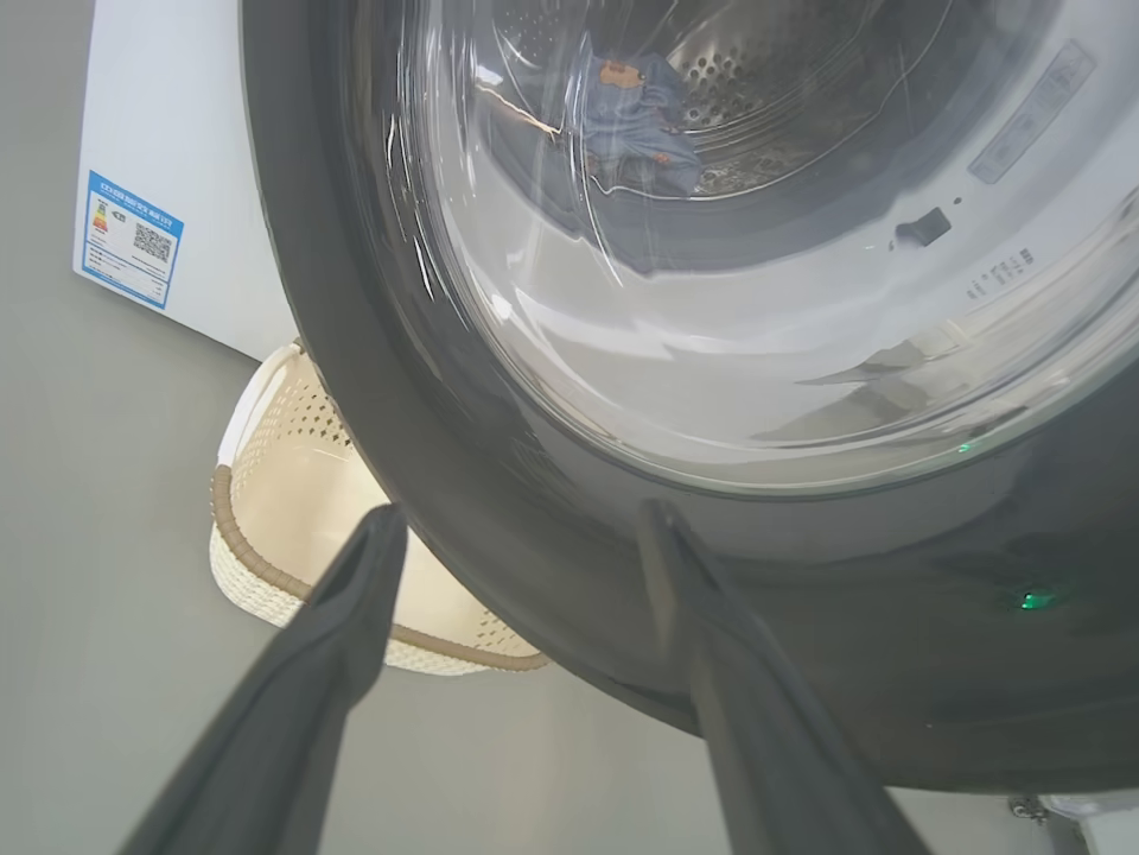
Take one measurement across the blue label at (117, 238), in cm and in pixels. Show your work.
Physical span ≈ 7.6 cm
Edges: (83, 232), (177, 250)
Apparent span = √((177 − 83)² + (250 − 232)²) = 96 px
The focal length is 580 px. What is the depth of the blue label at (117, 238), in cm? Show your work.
Distance = focal length × physical span / apparent span = 580 × 7.6 / 96 = 45.9 cm
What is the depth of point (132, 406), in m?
0.46
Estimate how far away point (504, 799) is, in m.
0.47
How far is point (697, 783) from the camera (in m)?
0.59
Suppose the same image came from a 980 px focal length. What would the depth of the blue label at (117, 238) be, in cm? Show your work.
Distance = focal length × physical span / apparent span = 980 × 7.6 / 96 = 77.6 cm
